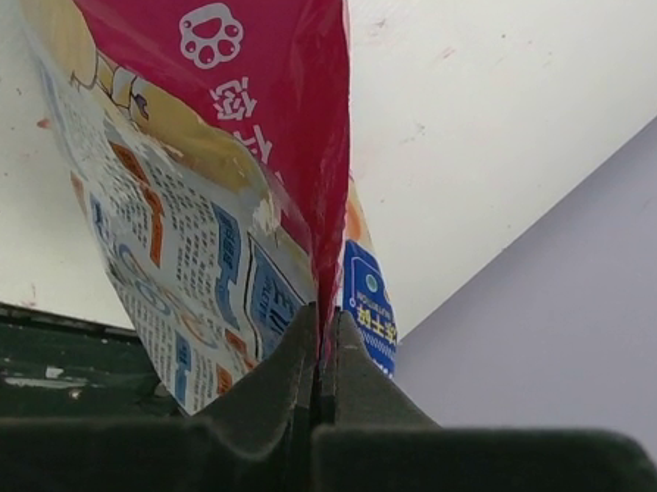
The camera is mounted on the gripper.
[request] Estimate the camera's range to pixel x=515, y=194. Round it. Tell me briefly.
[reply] 73 centimetres or so.
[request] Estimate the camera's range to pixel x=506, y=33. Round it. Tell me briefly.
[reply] 51 centimetres or so.
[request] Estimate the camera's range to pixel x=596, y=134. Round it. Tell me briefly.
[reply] 72 centimetres or so.
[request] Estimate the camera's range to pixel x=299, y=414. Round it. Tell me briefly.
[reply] 8 centimetres or so.
